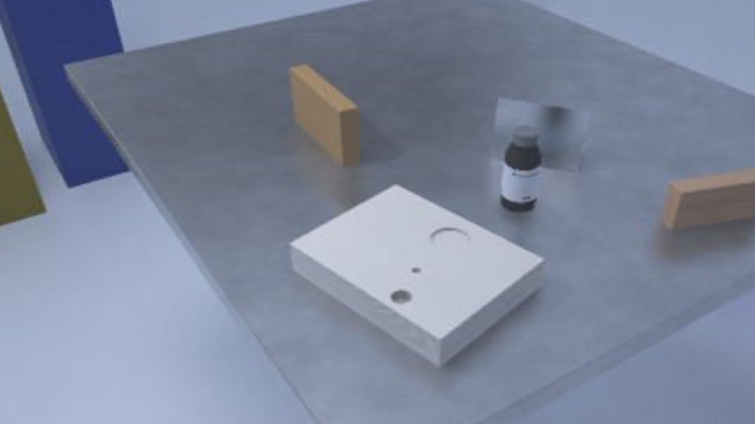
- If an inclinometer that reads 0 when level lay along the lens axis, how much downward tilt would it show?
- 34 degrees.
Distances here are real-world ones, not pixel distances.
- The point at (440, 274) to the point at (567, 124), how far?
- 335 mm.
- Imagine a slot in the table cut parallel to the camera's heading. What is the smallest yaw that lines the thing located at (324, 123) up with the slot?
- 28 degrees.
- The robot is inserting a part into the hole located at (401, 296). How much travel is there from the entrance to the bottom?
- 12 mm.
